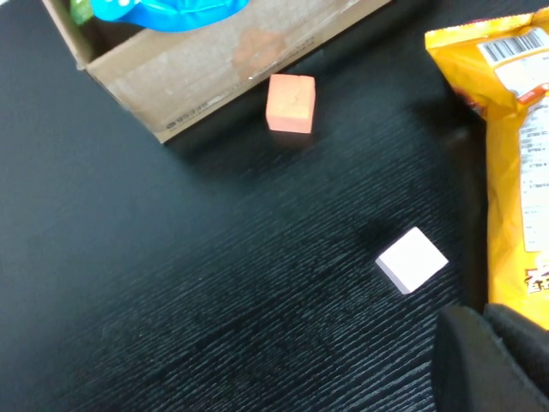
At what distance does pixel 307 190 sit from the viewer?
0.445 meters

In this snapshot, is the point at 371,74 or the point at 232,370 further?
the point at 371,74

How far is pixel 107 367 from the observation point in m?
0.430

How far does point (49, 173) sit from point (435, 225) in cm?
34.3

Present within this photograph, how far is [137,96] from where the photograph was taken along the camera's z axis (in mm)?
366

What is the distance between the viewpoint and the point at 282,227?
44.0 cm

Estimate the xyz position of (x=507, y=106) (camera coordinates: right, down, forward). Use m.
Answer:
(0.183, -0.082, 0.405)

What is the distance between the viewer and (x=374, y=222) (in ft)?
1.417

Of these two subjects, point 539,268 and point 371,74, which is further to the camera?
point 371,74

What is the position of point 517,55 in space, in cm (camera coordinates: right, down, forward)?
(19.1, -12.3, 40.6)

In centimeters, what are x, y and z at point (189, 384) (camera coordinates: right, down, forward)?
(-6.6, 13.8, 42.0)

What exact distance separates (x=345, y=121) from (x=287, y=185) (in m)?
0.076

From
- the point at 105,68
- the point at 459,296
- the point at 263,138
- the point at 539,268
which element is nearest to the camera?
the point at 105,68

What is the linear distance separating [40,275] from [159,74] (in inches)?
8.58

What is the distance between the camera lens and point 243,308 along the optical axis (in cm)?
42.8

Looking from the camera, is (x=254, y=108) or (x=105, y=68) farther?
(x=254, y=108)

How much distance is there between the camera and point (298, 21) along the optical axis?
395 millimetres

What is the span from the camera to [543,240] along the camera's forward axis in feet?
1.200

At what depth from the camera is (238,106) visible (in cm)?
46.9

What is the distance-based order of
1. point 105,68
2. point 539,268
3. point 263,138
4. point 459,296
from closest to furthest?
point 105,68 → point 539,268 → point 459,296 → point 263,138

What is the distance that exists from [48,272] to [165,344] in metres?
0.123

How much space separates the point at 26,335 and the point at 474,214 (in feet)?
1.274

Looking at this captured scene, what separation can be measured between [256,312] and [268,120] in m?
0.162
